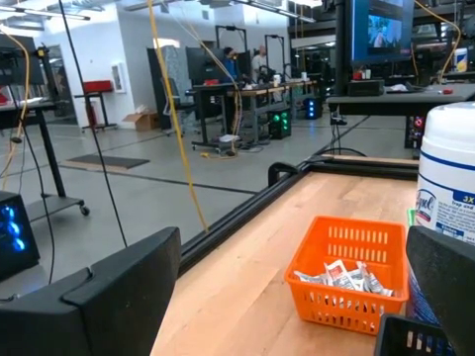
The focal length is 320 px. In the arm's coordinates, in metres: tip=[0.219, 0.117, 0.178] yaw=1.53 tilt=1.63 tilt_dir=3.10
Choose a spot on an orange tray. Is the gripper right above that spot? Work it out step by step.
Orange tray: pixel (349, 240)
Going straight down, the gripper lands: below the image
Gap right in the image ≈ 0.086 m
Gap up in the image ≈ 0.268 m
Image right, in the arm's axes = (cos(yaw), sin(yaw)) = (cos(1.53), sin(1.53)) = (0.041, 0.999)
Image up, in the arm's axes = (-sin(yaw), cos(yaw)) = (-0.999, 0.041)
Move = gap right × image right + gap up × image up = 0.086 × (0.041, 0.999) + 0.268 × (-0.999, 0.041) = (-0.264, 0.097) m
New position = tip + move = (0.219, 0.117) + (-0.264, 0.097) = (-0.045, 0.214) m
Length of the move = √((-0.264)² + 0.097²) = 0.281 m
Lined up (within 0.02 m)? 0.281 ≥ 0.02, so no
